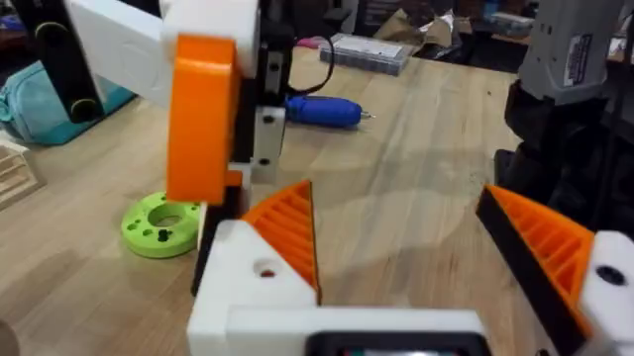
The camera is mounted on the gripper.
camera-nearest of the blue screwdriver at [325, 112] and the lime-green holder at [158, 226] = The lime-green holder.
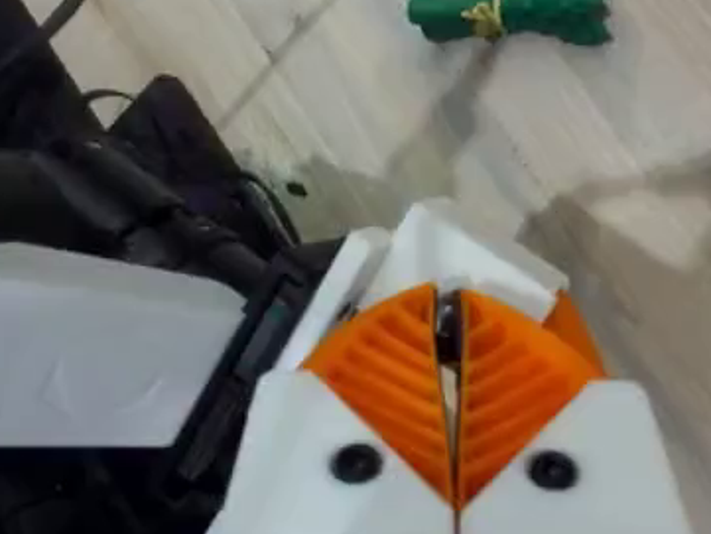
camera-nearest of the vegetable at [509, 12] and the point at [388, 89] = The vegetable at [509, 12].
